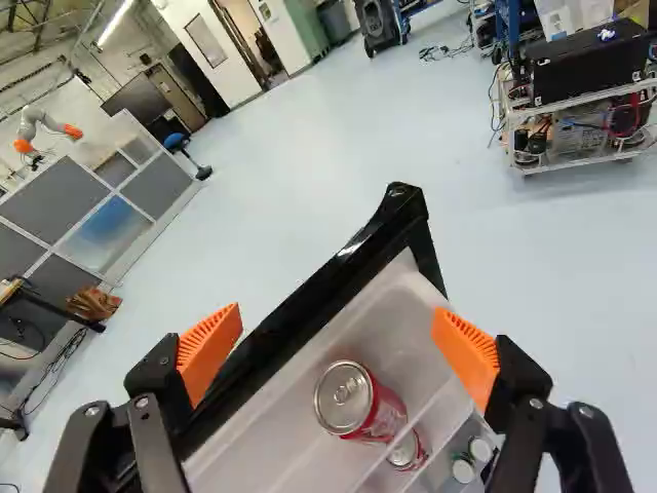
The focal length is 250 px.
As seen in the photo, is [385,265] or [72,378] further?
[72,378]

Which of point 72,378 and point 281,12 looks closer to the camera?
point 72,378

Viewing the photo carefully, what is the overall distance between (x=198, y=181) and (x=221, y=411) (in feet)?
14.181

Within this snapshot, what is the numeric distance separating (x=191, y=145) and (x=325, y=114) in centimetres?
511.9

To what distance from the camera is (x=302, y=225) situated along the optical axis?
69.69 inches

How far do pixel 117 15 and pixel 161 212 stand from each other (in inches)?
231.25

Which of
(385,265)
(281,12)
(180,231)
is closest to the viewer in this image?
(385,265)

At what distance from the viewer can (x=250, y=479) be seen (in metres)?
0.211

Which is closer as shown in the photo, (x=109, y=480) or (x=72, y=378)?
(x=109, y=480)

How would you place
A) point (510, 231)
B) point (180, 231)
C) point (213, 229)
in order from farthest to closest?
point (180, 231)
point (213, 229)
point (510, 231)

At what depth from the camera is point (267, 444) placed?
20.3 cm

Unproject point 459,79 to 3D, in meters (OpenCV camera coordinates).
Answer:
(1.028, -1.542, 2.054)

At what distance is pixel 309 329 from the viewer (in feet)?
0.606

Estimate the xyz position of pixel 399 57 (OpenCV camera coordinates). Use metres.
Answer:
(0.803, -2.695, 3.189)

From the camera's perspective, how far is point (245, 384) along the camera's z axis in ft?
0.562

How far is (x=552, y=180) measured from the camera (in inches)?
41.78

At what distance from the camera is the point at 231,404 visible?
0.170 metres

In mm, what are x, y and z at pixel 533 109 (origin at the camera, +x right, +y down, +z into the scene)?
(714, -553, 876)

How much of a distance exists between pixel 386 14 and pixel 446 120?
2.810 m

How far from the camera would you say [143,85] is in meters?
5.650

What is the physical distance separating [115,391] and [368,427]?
2.166 meters

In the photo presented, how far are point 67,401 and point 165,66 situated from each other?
310.02 inches

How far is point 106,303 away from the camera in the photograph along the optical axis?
2292 mm
